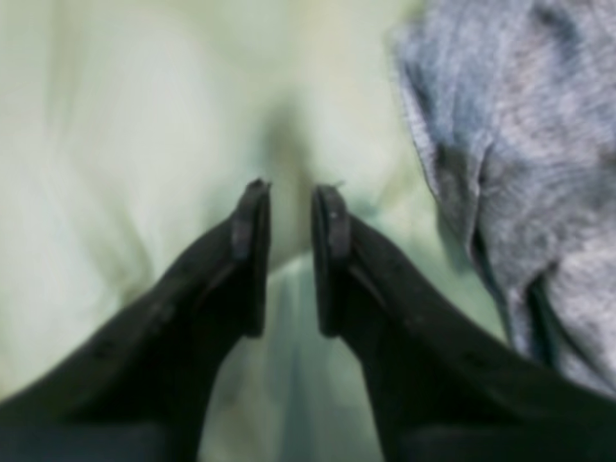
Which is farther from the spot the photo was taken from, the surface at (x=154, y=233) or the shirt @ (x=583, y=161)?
the surface at (x=154, y=233)
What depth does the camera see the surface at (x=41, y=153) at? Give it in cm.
around 17.6 cm
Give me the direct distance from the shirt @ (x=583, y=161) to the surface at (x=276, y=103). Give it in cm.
around 13.0 cm
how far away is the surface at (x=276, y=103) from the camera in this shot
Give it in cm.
around 15.7 cm
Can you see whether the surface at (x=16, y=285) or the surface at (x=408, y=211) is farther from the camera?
the surface at (x=16, y=285)
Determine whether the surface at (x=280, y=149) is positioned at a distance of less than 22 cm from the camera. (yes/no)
yes
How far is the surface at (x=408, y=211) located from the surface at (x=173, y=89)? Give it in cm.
around 12.2 cm
